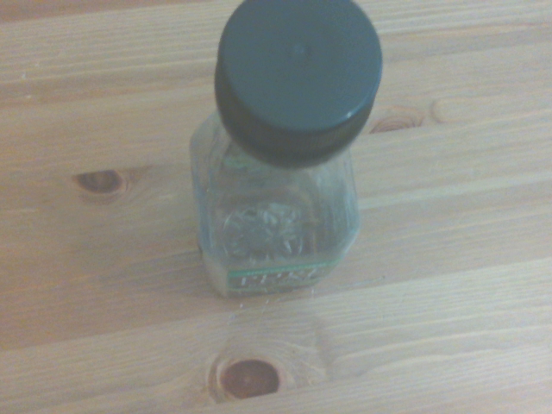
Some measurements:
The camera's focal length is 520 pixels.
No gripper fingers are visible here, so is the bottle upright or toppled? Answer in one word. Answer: Upright
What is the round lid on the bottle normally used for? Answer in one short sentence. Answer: It closes the bottle so the contents don't spill out.
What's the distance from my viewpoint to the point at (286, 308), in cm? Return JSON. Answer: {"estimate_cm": 28.7}
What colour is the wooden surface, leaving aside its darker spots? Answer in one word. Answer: Tan
